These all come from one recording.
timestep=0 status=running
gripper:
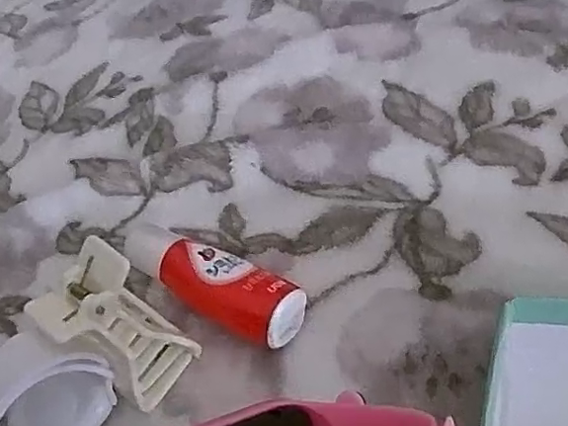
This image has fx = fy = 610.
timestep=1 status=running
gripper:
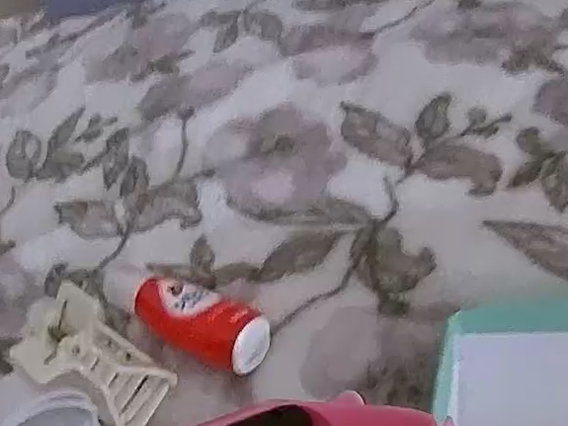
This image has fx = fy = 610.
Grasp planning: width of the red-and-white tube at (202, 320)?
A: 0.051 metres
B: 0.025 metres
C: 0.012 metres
B
